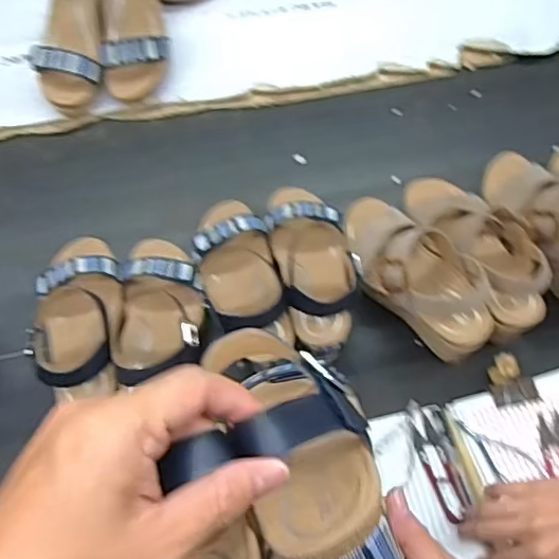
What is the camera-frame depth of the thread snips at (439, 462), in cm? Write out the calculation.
Edges: (417, 411), (463, 512)
Real span across the line of sight ≈ 11.4 cm
Apparent span = √((463 − 417)² + (512 − 411)²) = 111 px
Focal length ≈ 610 px
Depth = focal length × real span ÷ apparent span = 610 × 11.4 ÷ 111 = 62.6 cm
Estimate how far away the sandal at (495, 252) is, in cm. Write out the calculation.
Edges: (425, 177), (528, 330)
Real span across the line of sight ≈ 21.4 cm
Apparent span = √((528 − 425)² + (330 − 177)²) = 184 px
Depth = focal length × real span ÷ apparent span = 610 × 21.4 ÷ 184 = 70.9 cm
